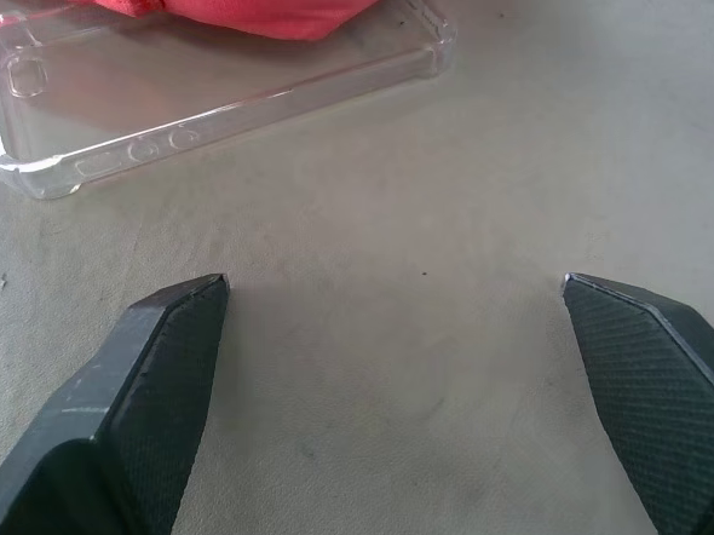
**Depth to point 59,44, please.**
5.0 in

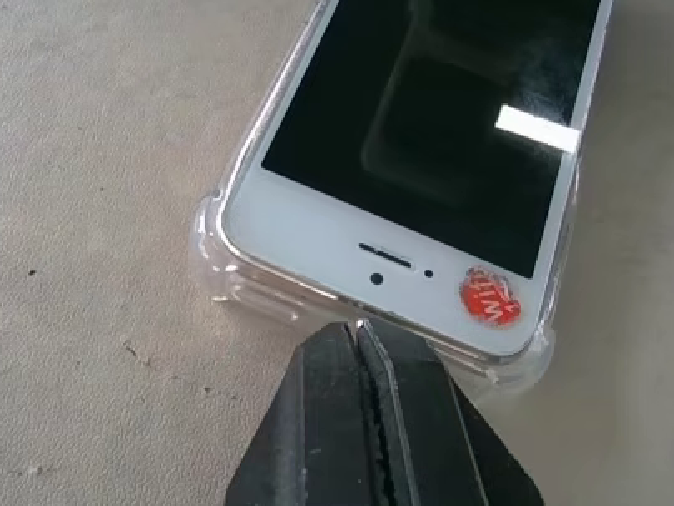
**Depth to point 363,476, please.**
2.4 in

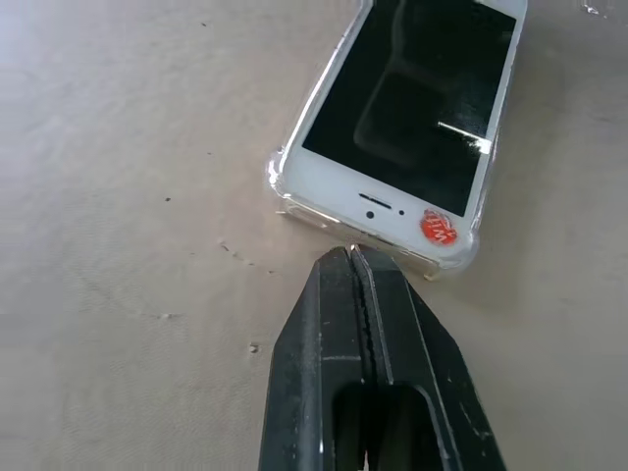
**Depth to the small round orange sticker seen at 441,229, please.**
4.2 in

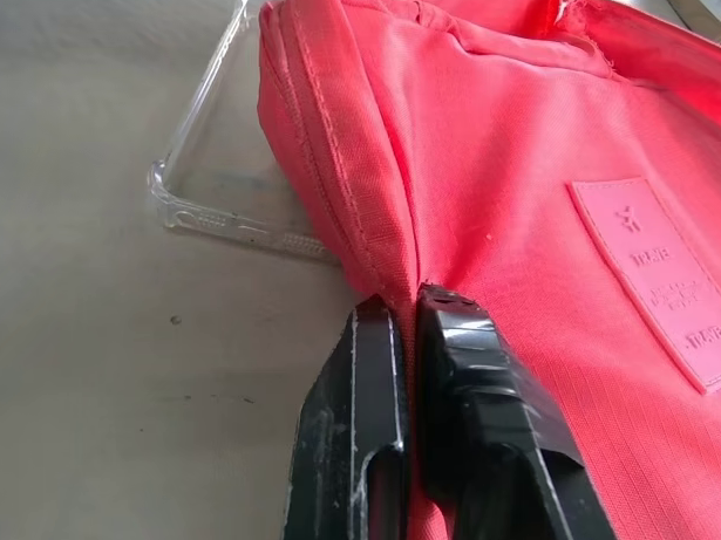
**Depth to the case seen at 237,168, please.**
5.3 in

